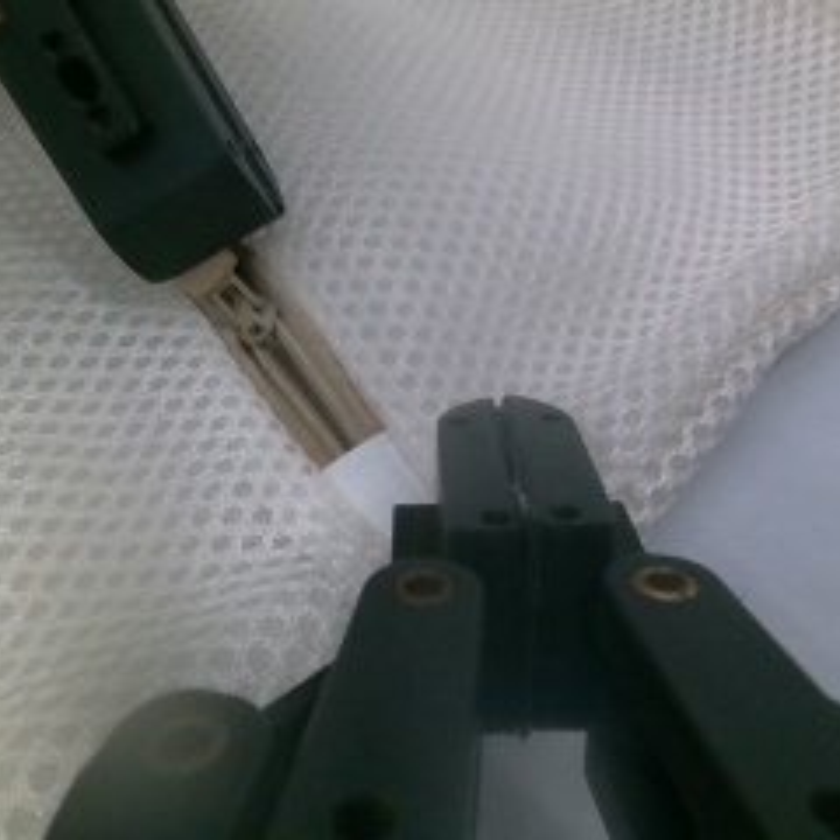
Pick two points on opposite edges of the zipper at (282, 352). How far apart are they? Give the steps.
Physical size: about 1.1 cm
Opposite edges: (249, 376), (315, 329)
Size in the image = sqrt((315 - 249)^2 + (376 - 329)^2) = 81 px
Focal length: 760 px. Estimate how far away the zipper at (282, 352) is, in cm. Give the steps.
Depth = focal length * physical size / size in the image = 760 * 1.1 / 81 = 10.3 cm
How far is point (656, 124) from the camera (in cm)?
15.7
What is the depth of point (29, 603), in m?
0.086
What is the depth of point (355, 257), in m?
0.115
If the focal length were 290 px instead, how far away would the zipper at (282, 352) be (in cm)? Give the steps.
Depth = focal length * physical size / size in the image = 290 * 1.1 / 81 = 3.9 cm
